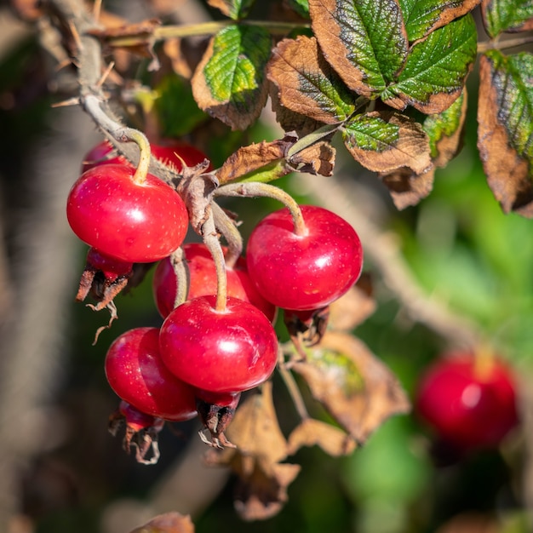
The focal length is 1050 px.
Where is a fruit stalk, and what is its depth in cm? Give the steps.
Location: (267, 193)
Endpoints: (228, 183), (302, 216)
Apparent size = sqrt((302 - 228)^2 + (216 - 183)^2) = 81 px
Physical size: about 1.5 cm
Depth = focal length * physical size / apparent size = 1050 * 1.5 / 81 = 19.4 cm
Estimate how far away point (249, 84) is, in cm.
21.1
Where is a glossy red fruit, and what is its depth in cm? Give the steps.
Location: (157, 151)
Endpoints: (83, 157), (204, 154)
Apparent size = sqrt((204 - 83)^2 + (157 - 154)^2) = 121 px
Physical size: about 2.6 cm
Depth = focal length * physical size / apparent size = 1050 * 2.6 / 121 = 22.6 cm
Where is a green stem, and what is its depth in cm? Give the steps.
Location: (218, 260)
Endpoints: (210, 210), (224, 311)
Apparent size = sqrt((224 - 210)^2 + (311 - 210)^2) = 102 px
Physical size: about 1.8 cm
Depth = focal length * physical size / apparent size = 1050 * 1.8 / 102 = 18.5 cm
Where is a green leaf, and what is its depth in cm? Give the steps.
Location: (234, 75)
Endpoints: (224, 122), (244, 25)
Apparent size = sqrt((244 - 224)^2 + (122 - 25)^2) = 99 px
Physical size: about 2.0 cm
Depth = focal length * physical size / apparent size = 1050 * 2.0 / 99 = 21.2 cm
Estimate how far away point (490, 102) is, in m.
0.21
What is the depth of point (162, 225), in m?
0.18
